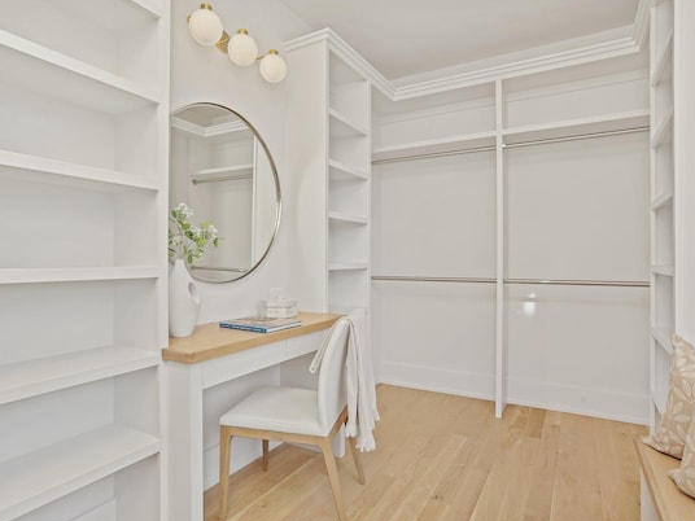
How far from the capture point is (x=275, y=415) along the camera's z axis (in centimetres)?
174

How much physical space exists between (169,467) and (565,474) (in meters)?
1.83

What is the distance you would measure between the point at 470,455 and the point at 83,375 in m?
1.90

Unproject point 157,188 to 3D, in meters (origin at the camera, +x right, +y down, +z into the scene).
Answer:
(-0.66, -0.25, 1.49)

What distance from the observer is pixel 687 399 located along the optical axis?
1.19 metres

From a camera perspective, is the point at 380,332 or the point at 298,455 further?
the point at 380,332

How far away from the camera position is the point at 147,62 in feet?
5.01

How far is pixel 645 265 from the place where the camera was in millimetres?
2736

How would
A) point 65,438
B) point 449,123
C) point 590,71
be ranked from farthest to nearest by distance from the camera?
point 449,123
point 590,71
point 65,438

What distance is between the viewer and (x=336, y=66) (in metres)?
2.63

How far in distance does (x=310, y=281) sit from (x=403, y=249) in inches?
52.8

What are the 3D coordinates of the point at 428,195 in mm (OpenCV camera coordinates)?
(655, -528, 3444)

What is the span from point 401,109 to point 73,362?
2873 millimetres

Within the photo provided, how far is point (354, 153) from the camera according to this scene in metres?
2.91

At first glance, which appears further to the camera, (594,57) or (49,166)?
(594,57)

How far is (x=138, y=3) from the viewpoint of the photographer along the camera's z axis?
1.41 metres

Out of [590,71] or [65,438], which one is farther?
[590,71]

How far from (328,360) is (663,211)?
1807mm

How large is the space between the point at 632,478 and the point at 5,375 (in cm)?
259

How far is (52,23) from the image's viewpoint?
144 centimetres

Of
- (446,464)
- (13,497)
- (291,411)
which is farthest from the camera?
(446,464)

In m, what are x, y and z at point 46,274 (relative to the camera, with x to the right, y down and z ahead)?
(-0.85, 0.04, 1.21)

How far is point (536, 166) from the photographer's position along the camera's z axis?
3.05 metres
